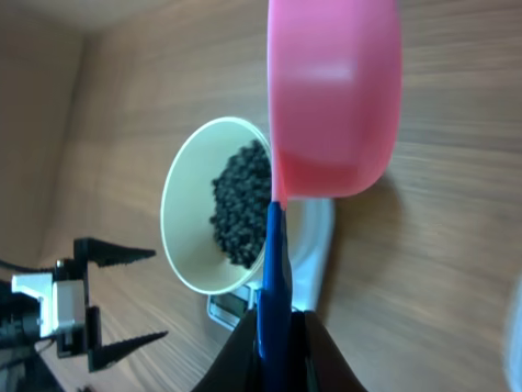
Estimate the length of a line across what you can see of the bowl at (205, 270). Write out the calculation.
Real span ≈ 16.8 cm
Edges: (209, 294), (218, 119)
Span in the image = √((218 − 209)² + (294 − 119)²) = 175 px
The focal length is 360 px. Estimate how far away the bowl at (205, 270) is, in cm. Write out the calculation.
Depth = focal length × real span / span in the image = 360 × 16.8 / 175 = 34.6 cm
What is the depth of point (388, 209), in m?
0.335
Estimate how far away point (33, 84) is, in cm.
83.3
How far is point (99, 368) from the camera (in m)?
0.353
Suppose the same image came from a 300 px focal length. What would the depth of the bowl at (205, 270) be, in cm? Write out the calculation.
Depth = focal length × real span / span in the image = 300 × 16.8 / 175 = 28.8 cm
